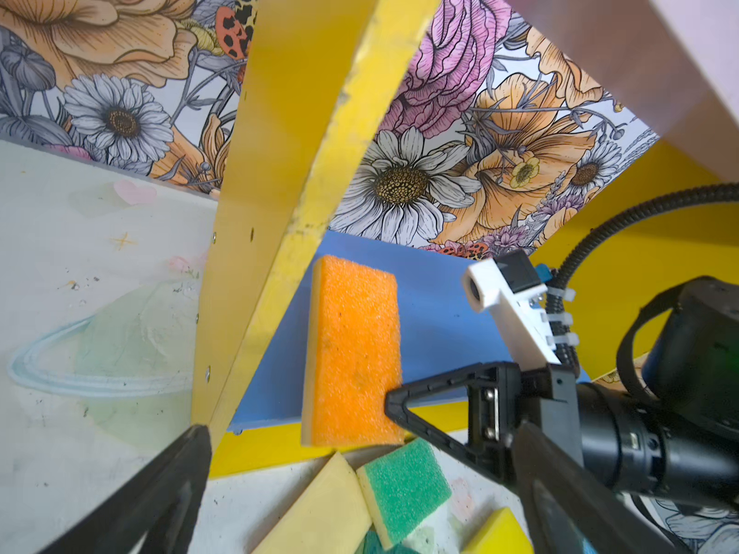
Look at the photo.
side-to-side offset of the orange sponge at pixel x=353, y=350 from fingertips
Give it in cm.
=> left 0.5 cm
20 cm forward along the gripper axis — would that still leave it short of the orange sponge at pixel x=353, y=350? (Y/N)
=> N
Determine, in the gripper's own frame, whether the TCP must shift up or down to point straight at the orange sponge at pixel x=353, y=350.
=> down
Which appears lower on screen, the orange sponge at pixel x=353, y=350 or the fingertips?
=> the fingertips
